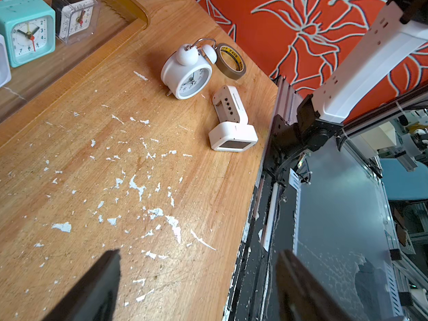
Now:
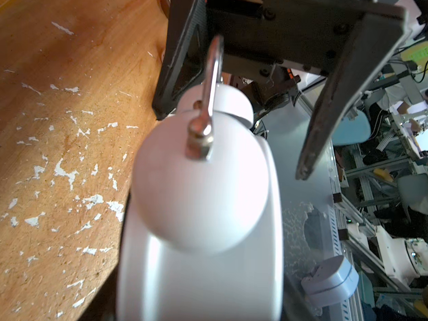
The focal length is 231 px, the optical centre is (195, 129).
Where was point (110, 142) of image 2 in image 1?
[170, 166]
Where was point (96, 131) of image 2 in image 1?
[160, 156]
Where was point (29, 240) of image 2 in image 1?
[109, 236]
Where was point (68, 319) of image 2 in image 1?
[132, 310]
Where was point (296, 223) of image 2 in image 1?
[346, 273]
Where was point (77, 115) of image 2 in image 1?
[147, 142]
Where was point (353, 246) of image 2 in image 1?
[420, 315]
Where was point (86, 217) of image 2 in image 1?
[149, 225]
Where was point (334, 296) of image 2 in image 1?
out of view
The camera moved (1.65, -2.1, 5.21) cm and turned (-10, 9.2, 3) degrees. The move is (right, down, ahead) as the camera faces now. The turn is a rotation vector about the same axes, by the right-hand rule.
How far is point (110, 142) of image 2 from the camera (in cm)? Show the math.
In image 1: (170, 166)
Lens distortion: small
Corrected for the turn = (170, 166) rotated by (10, -9.2, -3) degrees = (133, 128)
Shift in x = 133 - 110 = 23 px
Pixels from centre = 133 - 195 = -62 px
Depth = (focal length * move right - pixels from centre * move ahead) / shift = (231 * 1.65 - (-62) * 5.21) / 23 = (381.15 - (-323.02)) / 23 = 704.17 / 23 = 30.6 cm
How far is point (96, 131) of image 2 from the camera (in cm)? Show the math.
In image 1: (160, 156)
Lens distortion: small
Corrected for the turn = (160, 156) rotated by (10, -9.2, -3) degrees = (121, 119)
Shift in x = 121 - 96 = 25 px
Pixels from centre = 121 - 195 = -74 px
Depth = (focal length * move right - pixels from centre * move ahead) / shift = (231 * 1.65 - (-74) * 5.21) / 25 = (381.15 - (-385.54)) / 25 = 766.69 / 25 = 30.7 cm
